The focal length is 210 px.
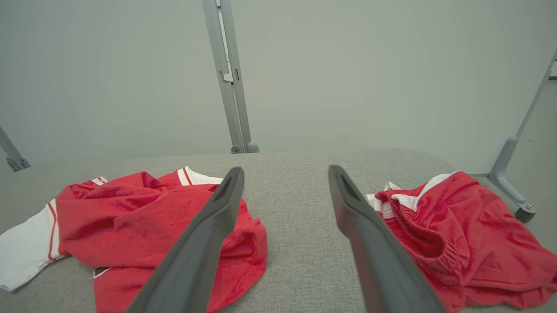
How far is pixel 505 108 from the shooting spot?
26.65 inches

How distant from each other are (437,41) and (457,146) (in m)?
0.38

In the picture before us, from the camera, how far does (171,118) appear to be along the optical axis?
2.513 ft

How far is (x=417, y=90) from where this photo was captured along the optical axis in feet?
2.20

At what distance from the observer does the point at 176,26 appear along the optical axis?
62.1 centimetres

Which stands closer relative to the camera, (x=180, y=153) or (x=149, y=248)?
(x=149, y=248)

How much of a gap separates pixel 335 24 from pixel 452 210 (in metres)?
0.57

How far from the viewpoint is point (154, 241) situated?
229mm

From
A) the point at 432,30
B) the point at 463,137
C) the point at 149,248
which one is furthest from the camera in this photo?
the point at 463,137

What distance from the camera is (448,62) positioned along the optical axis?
0.63m

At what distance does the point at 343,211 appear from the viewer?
84 millimetres

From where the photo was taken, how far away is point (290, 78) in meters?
0.68

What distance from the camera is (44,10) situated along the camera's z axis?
61.0 cm

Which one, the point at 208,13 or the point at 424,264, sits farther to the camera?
the point at 208,13

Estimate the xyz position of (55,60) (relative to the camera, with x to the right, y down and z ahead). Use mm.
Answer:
(-748, -321, 684)

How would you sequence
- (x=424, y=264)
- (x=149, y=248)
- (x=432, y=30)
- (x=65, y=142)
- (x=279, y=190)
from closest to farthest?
(x=424, y=264) < (x=149, y=248) < (x=279, y=190) < (x=432, y=30) < (x=65, y=142)

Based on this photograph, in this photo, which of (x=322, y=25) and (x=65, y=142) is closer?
(x=322, y=25)

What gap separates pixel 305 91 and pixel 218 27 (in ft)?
1.06

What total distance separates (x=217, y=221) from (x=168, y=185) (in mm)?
281

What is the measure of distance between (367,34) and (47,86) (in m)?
1.10

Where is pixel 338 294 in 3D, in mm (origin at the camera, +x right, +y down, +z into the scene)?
(60, 139, 210)

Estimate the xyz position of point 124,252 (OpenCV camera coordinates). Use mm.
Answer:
(-164, 105, 226)

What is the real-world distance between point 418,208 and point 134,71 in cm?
84.5
